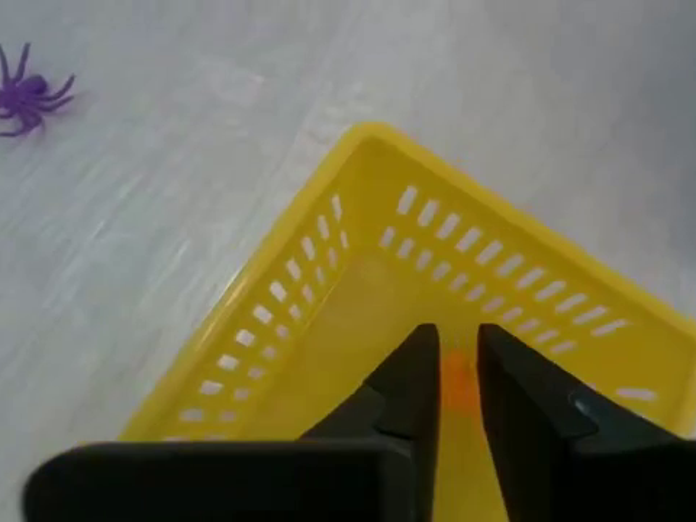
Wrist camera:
**vertical gripper-frame offset to the small orange trinket located at (x=457, y=383)?
A) up: 3.6 centimeters
B) down: 3.6 centimeters**
B)

**vertical gripper-frame offset to the purple spider located at (x=12, y=99)?
A) up: 5.5 centimeters
B) down: 5.5 centimeters**
A)

**If the gripper were to line up with the purple spider located at (x=12, y=99), would it shift left or right?
A) left
B) right**
A)

**How much more forward travel do the fingers need to be level with the purple spider located at (x=12, y=99)?
A) 6.4 centimeters
B) 9.9 centimeters
C) 15.5 centimeters**
A)

**How far does the TCP still need to travel forward to reach the level of the small orange trinket located at (x=457, y=383)?
A) 3.9 centimeters
B) 6.7 centimeters**
A)

